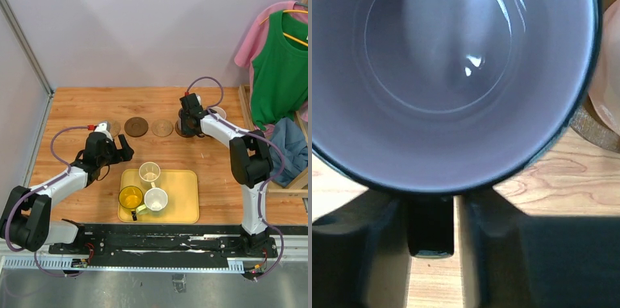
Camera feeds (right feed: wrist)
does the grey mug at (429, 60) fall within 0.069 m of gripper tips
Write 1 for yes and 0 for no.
1

